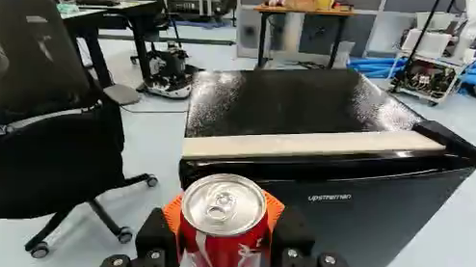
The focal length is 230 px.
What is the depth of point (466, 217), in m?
1.242
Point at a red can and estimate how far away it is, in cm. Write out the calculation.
Pixel: (224, 225)
Opposite edges: (186, 246), (259, 246)
Size in the image = 259 - 186 = 73 px
True size ~ 4.2 cm
Distance from the camera = focal length * true size / size in the image = 230 * 4.2 / 73 = 13.2 cm
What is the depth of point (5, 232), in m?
1.168
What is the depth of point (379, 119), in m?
0.439
